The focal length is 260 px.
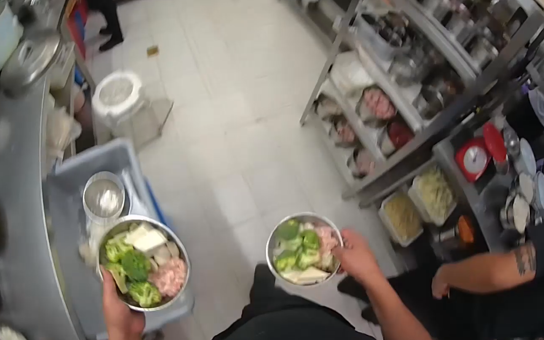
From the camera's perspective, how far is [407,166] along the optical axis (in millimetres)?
2072

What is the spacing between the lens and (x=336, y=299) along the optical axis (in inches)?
45.19

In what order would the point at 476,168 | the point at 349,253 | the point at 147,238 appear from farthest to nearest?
the point at 476,168
the point at 349,253
the point at 147,238

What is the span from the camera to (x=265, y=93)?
1.81 m

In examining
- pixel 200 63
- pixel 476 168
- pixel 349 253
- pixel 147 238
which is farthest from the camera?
pixel 200 63

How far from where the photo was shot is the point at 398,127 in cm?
110.1

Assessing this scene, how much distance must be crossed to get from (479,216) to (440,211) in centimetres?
24.4

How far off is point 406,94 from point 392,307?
799 mm

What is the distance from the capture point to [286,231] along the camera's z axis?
556 millimetres

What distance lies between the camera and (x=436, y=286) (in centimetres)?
59.0

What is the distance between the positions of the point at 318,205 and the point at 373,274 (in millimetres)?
1102

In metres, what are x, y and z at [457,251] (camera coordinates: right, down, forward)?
(0.896, 0.425, 0.975)

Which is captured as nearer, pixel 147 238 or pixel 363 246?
pixel 147 238

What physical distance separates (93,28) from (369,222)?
273.7 centimetres

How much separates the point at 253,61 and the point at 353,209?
4.464ft

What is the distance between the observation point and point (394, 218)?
136.7cm

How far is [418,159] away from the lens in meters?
2.04

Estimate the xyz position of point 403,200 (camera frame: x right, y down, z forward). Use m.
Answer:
(0.787, 0.200, 1.408)

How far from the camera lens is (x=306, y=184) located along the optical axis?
1.59m

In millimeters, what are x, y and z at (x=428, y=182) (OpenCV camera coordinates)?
(720, 76, 1038)

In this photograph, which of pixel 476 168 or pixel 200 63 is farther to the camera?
pixel 200 63

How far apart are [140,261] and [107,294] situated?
0.300 ft
